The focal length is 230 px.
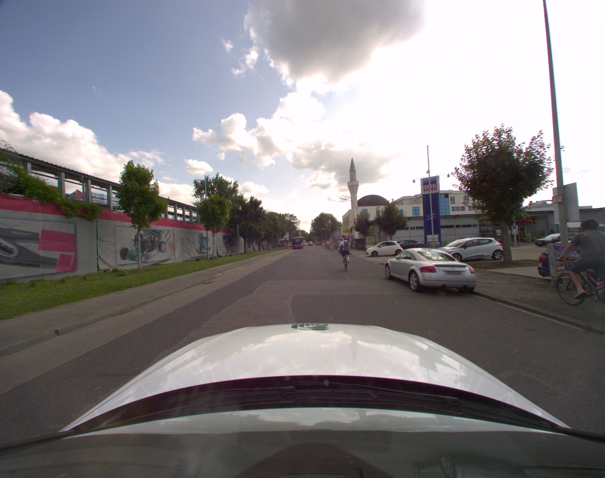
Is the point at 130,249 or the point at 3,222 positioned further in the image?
the point at 130,249

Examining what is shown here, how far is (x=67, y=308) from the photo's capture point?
677cm

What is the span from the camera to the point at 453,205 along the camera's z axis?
225ft

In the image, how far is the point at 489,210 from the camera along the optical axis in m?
12.6

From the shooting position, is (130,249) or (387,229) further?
(387,229)

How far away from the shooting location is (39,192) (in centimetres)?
1087

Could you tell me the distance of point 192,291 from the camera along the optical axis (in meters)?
8.97

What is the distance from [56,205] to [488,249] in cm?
2423

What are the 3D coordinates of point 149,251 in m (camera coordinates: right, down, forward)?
(-12.65, 1.08, 18.23)

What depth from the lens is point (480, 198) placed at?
42.2ft

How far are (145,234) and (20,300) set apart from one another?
11505mm

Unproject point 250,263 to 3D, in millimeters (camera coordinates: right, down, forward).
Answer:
(-5174, 2296, 20636)

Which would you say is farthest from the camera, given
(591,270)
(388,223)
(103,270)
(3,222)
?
(388,223)

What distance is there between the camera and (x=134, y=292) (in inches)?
349

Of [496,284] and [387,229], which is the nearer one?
[496,284]

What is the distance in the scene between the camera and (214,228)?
23839mm

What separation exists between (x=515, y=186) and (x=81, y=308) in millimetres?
18257

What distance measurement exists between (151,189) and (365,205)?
68.8 meters

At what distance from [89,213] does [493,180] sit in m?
22.3

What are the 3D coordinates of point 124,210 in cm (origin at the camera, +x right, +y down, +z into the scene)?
(-1123, -163, 1398)

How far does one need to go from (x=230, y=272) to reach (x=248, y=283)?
656cm

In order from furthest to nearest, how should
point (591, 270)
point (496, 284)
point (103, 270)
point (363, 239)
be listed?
point (363, 239), point (103, 270), point (496, 284), point (591, 270)

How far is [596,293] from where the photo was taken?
14.8 ft
